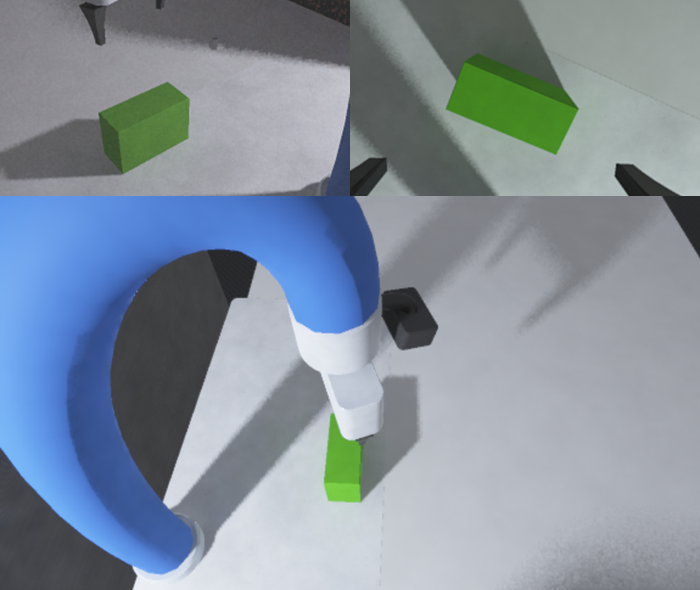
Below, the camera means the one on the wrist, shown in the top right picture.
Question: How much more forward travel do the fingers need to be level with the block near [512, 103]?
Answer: The block near [512, 103]: 11 centimeters.

